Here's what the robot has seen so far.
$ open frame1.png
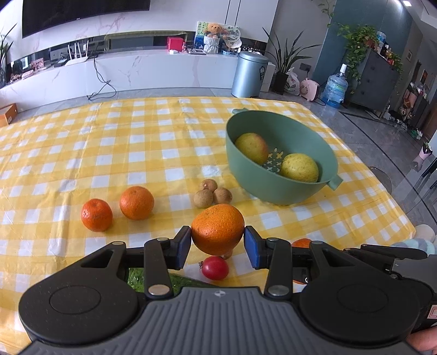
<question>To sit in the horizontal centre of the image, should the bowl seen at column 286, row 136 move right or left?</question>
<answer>Left.</answer>
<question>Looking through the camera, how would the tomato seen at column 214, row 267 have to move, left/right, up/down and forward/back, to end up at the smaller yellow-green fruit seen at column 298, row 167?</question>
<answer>Right 13.4 centimetres, then up 12.1 centimetres, then forward 10.3 centimetres.</answer>
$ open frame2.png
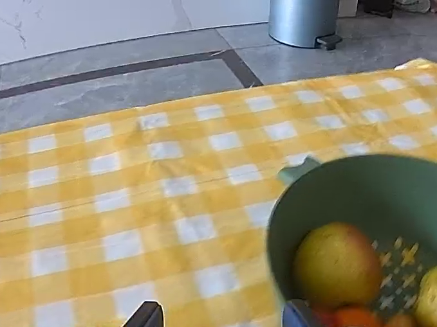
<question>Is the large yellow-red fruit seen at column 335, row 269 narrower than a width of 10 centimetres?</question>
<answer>Yes.</answer>
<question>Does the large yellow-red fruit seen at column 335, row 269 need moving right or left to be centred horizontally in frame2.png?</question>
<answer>Left.</answer>
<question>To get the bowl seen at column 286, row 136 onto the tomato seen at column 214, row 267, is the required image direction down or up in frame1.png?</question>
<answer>Down.</answer>
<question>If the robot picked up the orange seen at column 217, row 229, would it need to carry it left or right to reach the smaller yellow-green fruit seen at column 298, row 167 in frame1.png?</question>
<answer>Right.</answer>
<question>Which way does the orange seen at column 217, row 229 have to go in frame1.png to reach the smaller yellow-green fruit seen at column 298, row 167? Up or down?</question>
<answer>Up.</answer>
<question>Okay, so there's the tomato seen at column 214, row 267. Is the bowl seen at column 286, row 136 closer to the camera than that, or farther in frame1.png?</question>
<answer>Farther.</answer>
